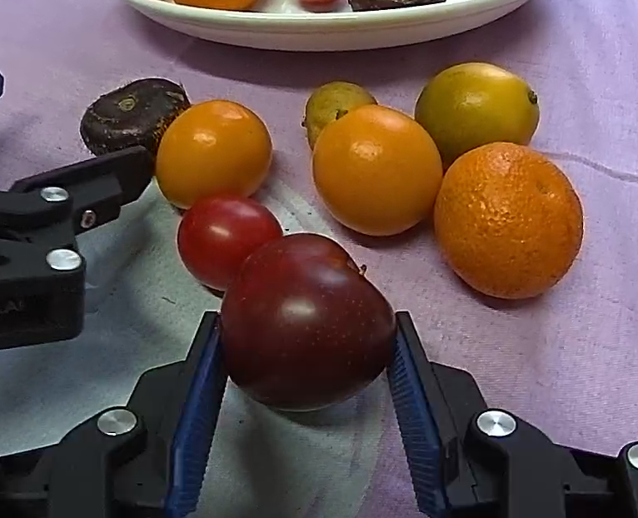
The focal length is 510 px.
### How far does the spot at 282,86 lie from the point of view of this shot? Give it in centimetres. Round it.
approximately 20 cm

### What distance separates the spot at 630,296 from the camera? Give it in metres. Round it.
approximately 0.14 m

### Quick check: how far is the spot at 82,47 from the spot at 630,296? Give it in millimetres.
approximately 265 mm

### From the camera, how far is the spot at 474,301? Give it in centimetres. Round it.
approximately 15 cm

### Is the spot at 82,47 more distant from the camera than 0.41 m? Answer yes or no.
no

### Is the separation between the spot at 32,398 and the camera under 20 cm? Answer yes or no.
yes

